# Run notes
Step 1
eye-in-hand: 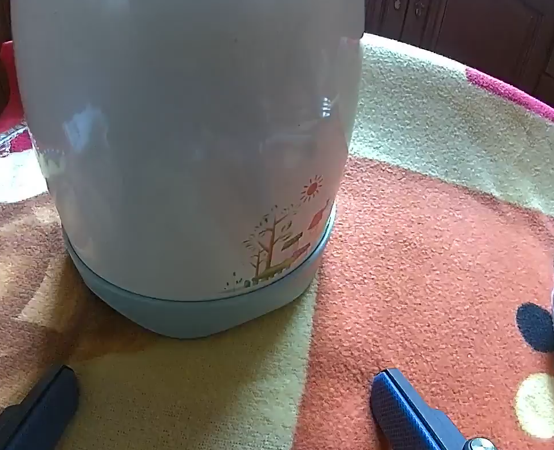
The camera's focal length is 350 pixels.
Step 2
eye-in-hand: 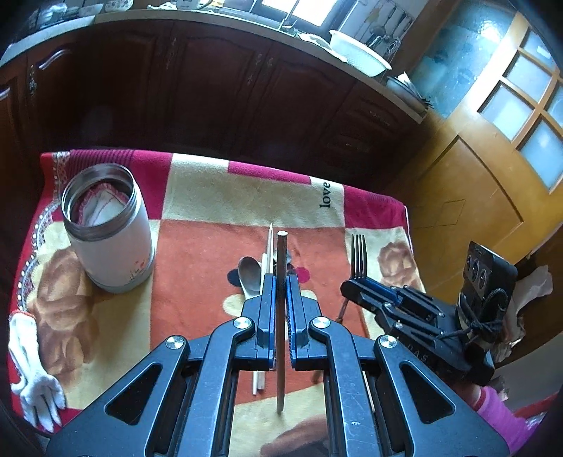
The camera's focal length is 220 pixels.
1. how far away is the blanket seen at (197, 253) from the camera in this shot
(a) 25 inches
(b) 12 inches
b
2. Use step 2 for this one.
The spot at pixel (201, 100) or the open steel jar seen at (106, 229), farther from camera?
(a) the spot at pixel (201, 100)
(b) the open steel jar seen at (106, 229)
a
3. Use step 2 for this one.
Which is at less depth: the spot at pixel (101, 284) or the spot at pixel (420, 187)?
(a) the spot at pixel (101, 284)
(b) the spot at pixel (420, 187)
a
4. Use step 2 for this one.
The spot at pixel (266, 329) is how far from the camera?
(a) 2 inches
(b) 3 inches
b
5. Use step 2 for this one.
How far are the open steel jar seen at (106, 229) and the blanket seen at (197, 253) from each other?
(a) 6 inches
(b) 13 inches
a
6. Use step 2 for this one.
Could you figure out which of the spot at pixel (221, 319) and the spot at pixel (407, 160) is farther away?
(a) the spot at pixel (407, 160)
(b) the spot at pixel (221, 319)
a
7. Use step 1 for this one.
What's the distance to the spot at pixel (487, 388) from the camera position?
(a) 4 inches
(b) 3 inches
a
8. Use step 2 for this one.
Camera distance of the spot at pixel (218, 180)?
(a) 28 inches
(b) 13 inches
b
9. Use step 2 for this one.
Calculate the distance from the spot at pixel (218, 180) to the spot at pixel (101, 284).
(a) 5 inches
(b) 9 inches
b
